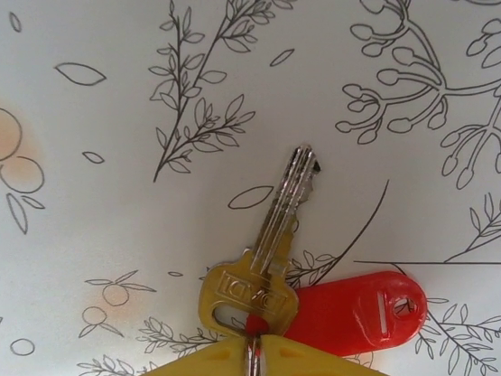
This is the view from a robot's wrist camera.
Someone sees this photo reflected in a mirror. Which half, right or left, should they look at to find the red tag at 347,316? Answer in JSON.
Answer:
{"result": "left"}
In the camera's view, should the gripper head right or left to get from the red tag at 347,316 to the key at 249,285? Answer in JSON.
Answer:
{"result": "left"}
